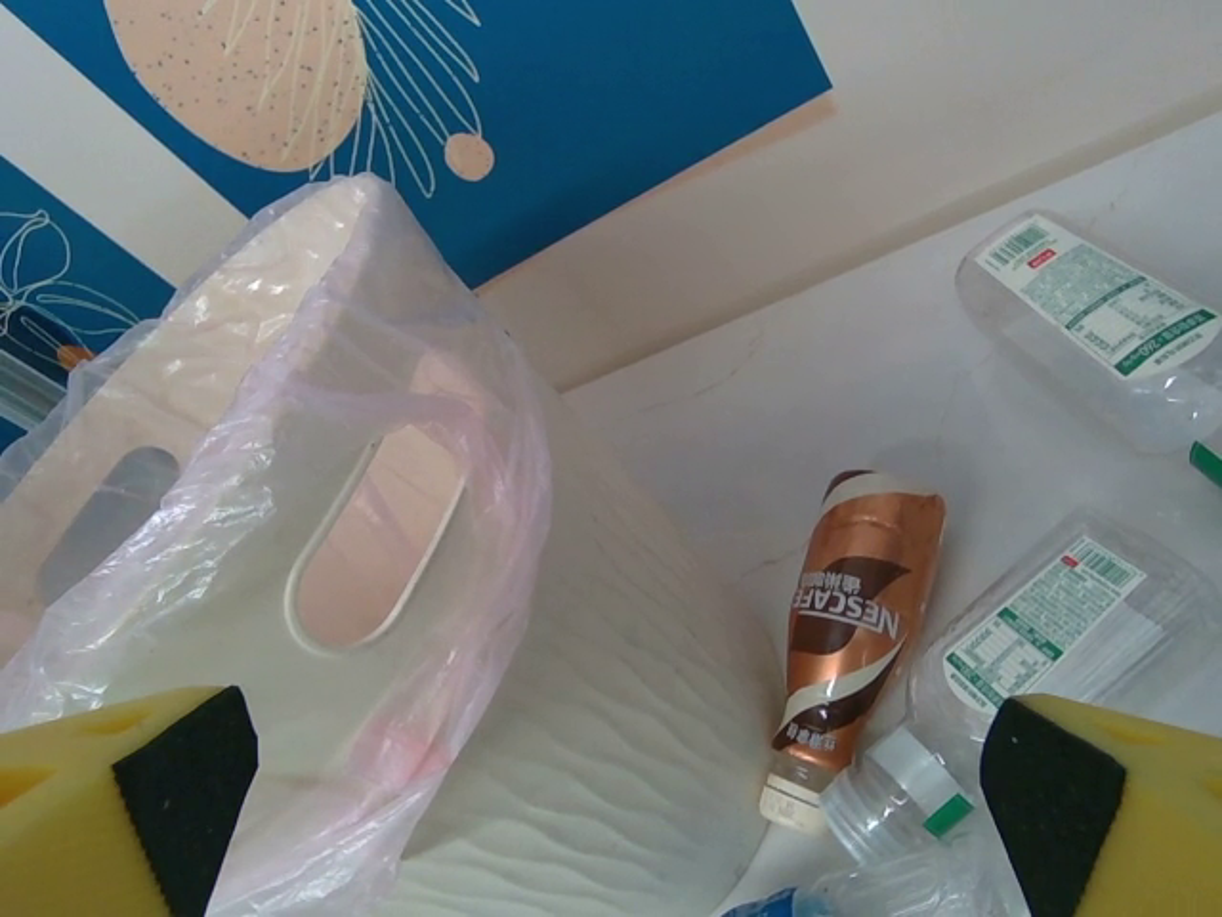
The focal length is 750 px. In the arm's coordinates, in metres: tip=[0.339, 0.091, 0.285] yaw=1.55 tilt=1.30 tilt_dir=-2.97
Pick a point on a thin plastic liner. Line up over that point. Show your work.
Thin plastic liner: pixel (388, 319)
Going straight down, the gripper lands: below the image
Error right in the image ≈ -0.061 m
Error up in the image ≈ 0.119 m
Image right, in the arm's axes = (cos(yaw), sin(yaw)) = (cos(1.55), sin(1.55)) = (0.021, 1.000)
Image up, in the arm's axes = (-sin(yaw), cos(yaw)) = (-1.000, 0.021)
Move = error right * image right + error up * image up = -0.061 * (0.021, 1.000) + 0.119 * (-1.000, 0.021) = (-0.120, -0.059) m
Goal = tip + move = (0.339, 0.091) + (-0.120, -0.059) = (0.219, 0.032) m
Length of the move = sqrt((-0.120)^2 + (-0.059)^2) = 0.134 m
Lined up already (within 0.02 m)? 0.134 >= 0.02, so no
